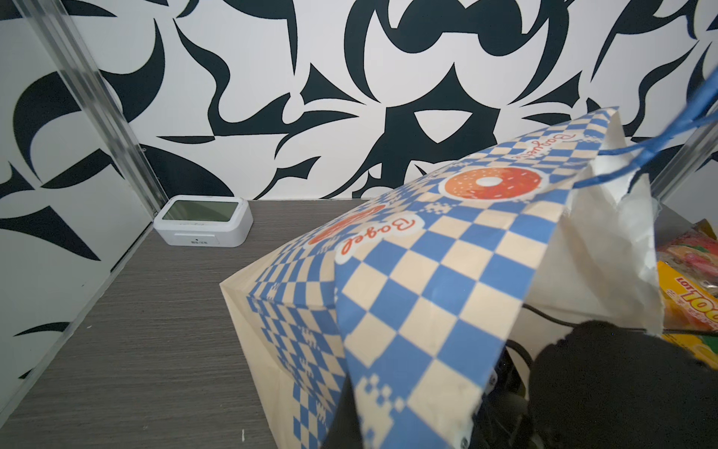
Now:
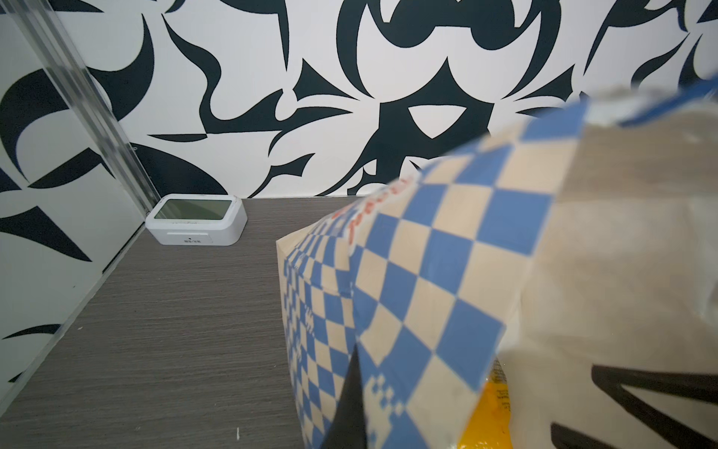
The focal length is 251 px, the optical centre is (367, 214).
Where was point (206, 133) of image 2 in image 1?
[214, 135]
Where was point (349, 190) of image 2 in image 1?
[354, 193]
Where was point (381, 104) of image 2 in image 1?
[388, 109]
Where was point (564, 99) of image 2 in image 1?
[571, 105]
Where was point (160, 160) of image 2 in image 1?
[169, 161]
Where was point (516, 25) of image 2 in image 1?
[524, 31]
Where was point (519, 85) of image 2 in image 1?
[526, 91]
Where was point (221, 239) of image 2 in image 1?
[227, 240]
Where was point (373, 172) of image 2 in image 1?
[378, 175]
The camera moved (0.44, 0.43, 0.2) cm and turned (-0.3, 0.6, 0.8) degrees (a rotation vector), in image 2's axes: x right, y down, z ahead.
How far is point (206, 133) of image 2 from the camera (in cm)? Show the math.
Same point in image 1: (214, 135)
Lens distortion: small
Corrected for the turn = (214, 135) rotated by (0.3, -0.6, -0.8) degrees = (209, 135)
Shift in x = 209 - 206 = 3 px, too small to triangulate
Depth by eye ≈ 47.5 cm
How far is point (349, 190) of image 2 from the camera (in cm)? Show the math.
Same point in image 1: (354, 193)
Lens distortion: small
Corrected for the turn = (354, 193) rotated by (0.3, -0.6, -0.8) degrees = (351, 192)
Shift in x = 351 - 349 = 2 px, too small to triangulate
Depth by eye ≈ 58.1 cm
